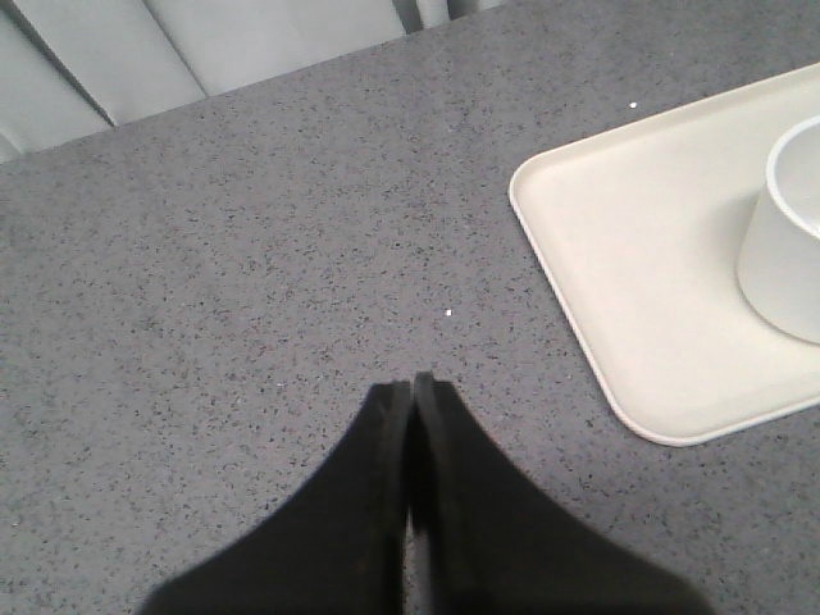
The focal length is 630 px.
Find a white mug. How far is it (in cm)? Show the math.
Location: (778, 262)
Edge pixels: (778, 140), (778, 327)
Span in pixels = 327 − 140 = 187 px
Physical span ≈ 10.0 cm
Depth = focal length × physical span / span in pixels = 630 × 10.0 / 187 = 33.7 cm
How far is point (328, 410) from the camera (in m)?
0.377
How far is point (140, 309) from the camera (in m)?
0.453
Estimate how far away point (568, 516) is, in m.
0.074
